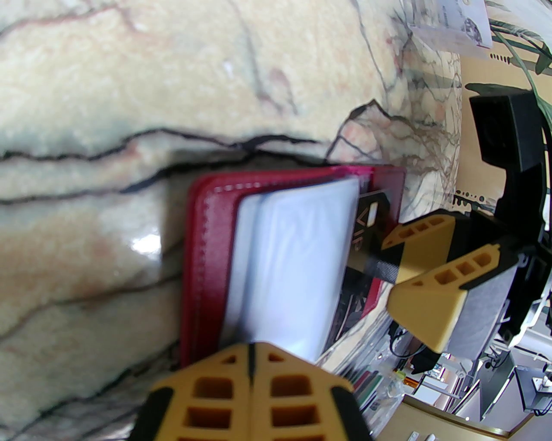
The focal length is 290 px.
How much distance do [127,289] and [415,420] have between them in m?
3.534

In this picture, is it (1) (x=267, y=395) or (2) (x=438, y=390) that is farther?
(2) (x=438, y=390)

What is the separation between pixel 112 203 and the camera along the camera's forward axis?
0.056 metres

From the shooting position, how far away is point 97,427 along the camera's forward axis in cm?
6.2

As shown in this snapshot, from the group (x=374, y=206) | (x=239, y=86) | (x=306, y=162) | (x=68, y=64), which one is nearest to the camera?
(x=68, y=64)

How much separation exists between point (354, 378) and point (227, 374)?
22.9 centimetres

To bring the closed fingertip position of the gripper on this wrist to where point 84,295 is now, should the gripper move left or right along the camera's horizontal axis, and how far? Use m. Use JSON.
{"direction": "left", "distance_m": 0.033}

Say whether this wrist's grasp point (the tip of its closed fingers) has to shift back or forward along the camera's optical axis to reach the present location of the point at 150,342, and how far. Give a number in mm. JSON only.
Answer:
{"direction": "back", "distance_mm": 21}

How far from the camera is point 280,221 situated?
0.079 meters

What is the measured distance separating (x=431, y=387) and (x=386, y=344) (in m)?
4.640

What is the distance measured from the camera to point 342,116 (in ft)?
0.353

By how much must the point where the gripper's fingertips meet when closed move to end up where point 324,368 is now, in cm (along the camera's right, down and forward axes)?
(5.8, 6.5, 8.5)

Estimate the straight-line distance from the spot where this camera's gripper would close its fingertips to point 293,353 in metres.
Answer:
0.030

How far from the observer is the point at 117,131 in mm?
53

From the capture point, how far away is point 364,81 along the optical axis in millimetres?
115

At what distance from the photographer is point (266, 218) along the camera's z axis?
0.246ft

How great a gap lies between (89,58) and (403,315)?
14.9cm

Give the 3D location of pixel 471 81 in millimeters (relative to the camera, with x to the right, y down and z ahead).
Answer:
(480, -283, 422)

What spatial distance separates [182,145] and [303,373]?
6.6 centimetres

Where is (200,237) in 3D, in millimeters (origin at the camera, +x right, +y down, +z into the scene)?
(-12, 6, 68)

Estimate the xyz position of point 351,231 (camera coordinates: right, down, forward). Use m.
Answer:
(0.042, 0.008, 0.116)

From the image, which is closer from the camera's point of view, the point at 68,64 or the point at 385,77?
the point at 68,64

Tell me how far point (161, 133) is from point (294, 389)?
7.6cm

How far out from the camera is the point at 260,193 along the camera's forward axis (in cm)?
7.5

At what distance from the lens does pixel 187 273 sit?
0.229 ft

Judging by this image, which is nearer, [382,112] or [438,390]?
[382,112]

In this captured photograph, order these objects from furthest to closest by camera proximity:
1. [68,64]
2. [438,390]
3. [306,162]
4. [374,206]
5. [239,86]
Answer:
[438,390] → [374,206] → [306,162] → [239,86] → [68,64]
